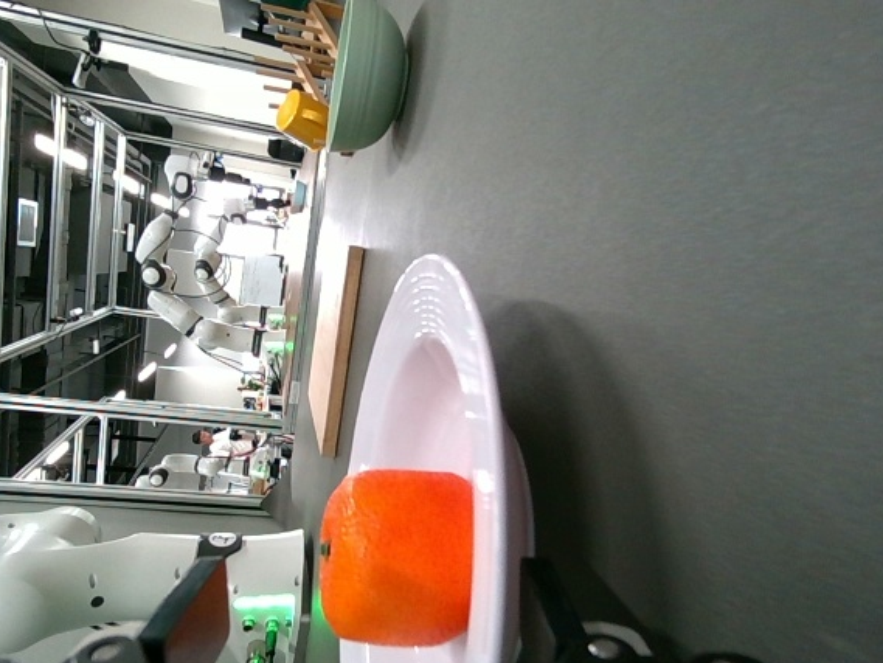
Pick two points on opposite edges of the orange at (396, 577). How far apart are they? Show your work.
Actual size ≈ 5.8 cm
Opposite edges: (396, 471), (396, 645)
Size in pixels = 645 - 471 = 174 px
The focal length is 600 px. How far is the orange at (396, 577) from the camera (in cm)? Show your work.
Distance from the camera = focal length * actual size / size in pixels = 600 * 5.8 / 174 = 20.0 cm
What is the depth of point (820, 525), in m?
0.095
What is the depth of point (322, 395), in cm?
75.4
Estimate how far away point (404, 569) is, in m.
0.193
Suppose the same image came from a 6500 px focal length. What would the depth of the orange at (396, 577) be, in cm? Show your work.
Distance from the camera = focal length * actual size / size in pixels = 6500 * 5.8 / 174 = 216.7 cm
